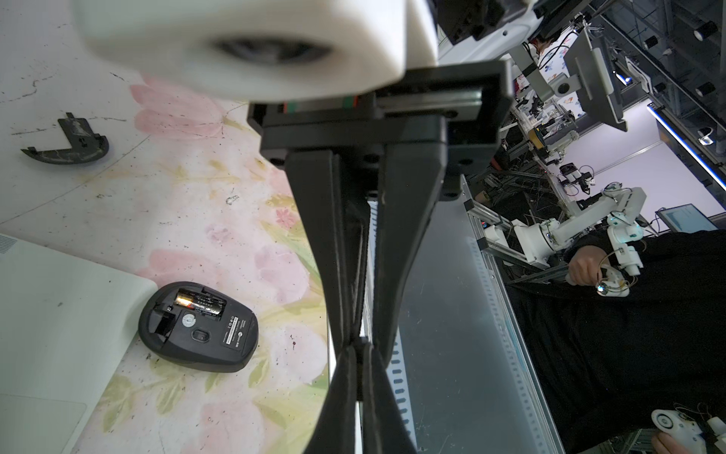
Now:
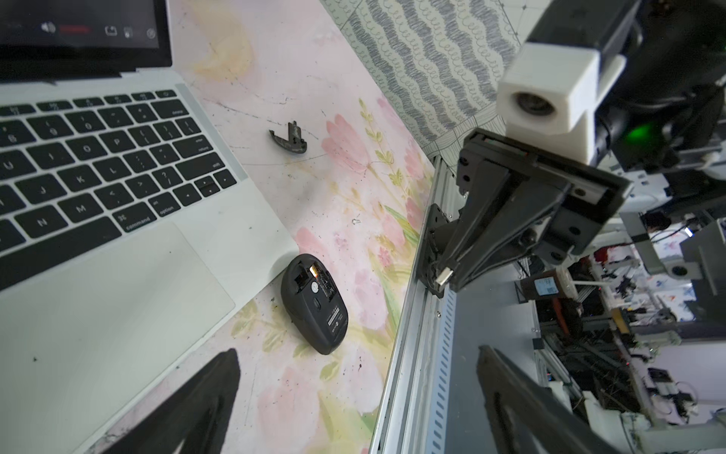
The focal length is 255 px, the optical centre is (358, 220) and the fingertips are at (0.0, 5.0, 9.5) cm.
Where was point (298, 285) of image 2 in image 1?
[161, 334]
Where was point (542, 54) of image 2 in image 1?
out of view
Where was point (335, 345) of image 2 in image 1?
[248, 355]
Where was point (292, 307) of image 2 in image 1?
[174, 354]
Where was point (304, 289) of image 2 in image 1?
[173, 333]
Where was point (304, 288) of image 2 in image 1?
[172, 331]
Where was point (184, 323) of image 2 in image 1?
out of view
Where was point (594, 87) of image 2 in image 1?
out of view
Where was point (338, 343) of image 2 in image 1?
[250, 351]
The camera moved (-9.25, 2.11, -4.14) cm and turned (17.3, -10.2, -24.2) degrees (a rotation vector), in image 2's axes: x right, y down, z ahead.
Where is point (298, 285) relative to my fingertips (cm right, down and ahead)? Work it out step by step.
Same point in image 1: (161, 334)
Lens distortion: small
Corrected for the turn = (161, 334) rotated by (-17.3, 10.2, 24.2) degrees = (161, 327)
Parallax in x = 161 - 298 = -137 px
Pixels from centre = 161 - 358 = -197 px
Depth = (focal length * move right - pixels from centre * move ahead) / parallax = (255 * (-9.25) - (-197) * (-4.14)) / (-137) = (-2358.75 - 815.58) / (-137) = -3174.33 / (-137) = 23.2 cm
Right of the camera: about -5.4 cm
Down from the camera: about 5.5 cm
From the fingertips = (right, down, depth) - fingertips = (-5.4, 5.5, 23.2) - (0.0, 5.0, 9.5) = (-5.4, 0.5, 13.7) cm
Between the fingers? no
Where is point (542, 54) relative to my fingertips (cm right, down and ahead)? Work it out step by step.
Same point in image 1: out of view, so can't triangulate
Estimated depth: about 11.0 cm
Right of the camera: about 8.0 cm
Down from the camera: about -6.7 cm
From the fingertips = (right, down, depth) - fingertips = (8.0, -6.7, 11.0) - (0.0, 5.0, 9.5) = (8.0, -11.7, 1.5) cm
Between the fingers? no
